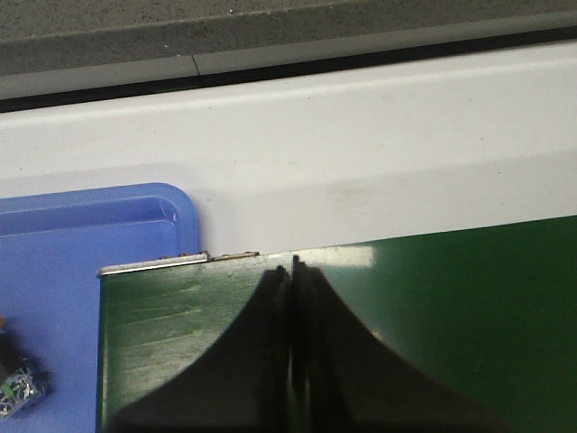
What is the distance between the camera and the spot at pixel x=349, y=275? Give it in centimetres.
29.2 centimeters

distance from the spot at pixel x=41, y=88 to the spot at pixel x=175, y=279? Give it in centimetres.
24.5 centimeters

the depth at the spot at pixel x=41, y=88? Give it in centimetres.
41.1 centimeters

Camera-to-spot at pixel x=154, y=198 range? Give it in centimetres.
35.6 centimeters

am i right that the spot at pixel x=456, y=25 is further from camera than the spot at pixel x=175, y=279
Yes

